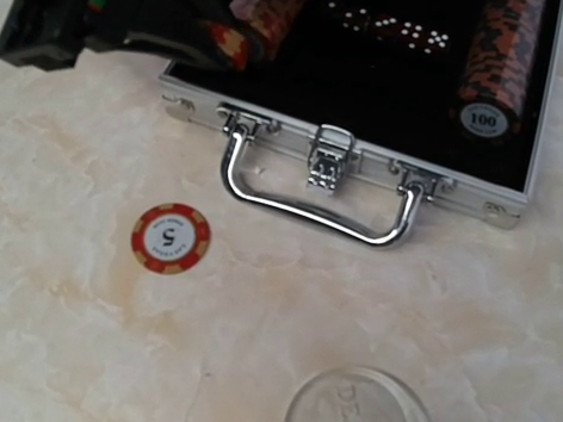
Question: How far is pixel 116,293 from pixel 90,212, in mm? Answer in a sentence.
Answer: From pixel 116,293 to pixel 90,212 it is 50 mm.

Question: How far away from the viewer does pixel 327,168 sit, in mm? Answer in a sentence.
Answer: From the lens, pixel 327,168 is about 306 mm away.

Question: distance pixel 466,103 and pixel 334,222
Measure in mm. Answer in a sentence.
Answer: The Euclidean distance from pixel 466,103 to pixel 334,222 measures 96 mm.

Question: How far from the camera would you say pixel 334,222 is, in mm? Answer in a sentence.
Answer: The camera's distance to pixel 334,222 comes out to 307 mm.

Question: How far does pixel 466,103 lie from the point of view of this shot, in mm? Answer in a sentence.
Answer: The camera is separated from pixel 466,103 by 313 mm.

